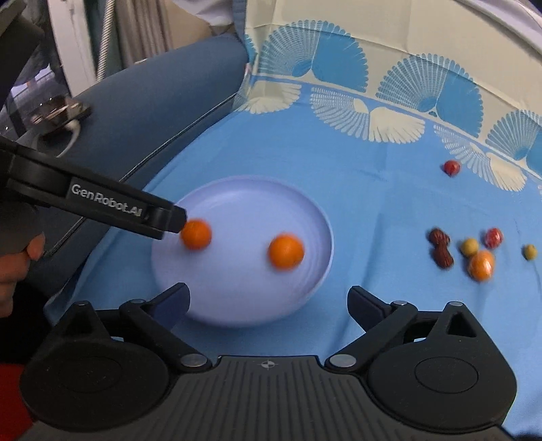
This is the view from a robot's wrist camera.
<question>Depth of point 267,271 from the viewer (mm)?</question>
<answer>264 mm</answer>
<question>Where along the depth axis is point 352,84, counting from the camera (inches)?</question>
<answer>19.5 in</answer>
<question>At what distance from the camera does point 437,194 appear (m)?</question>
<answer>0.337 m</answer>
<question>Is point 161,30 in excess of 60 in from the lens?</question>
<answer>Nope</answer>
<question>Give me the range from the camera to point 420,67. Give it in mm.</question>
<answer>402 mm</answer>
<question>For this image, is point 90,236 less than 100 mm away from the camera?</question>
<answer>Nope</answer>
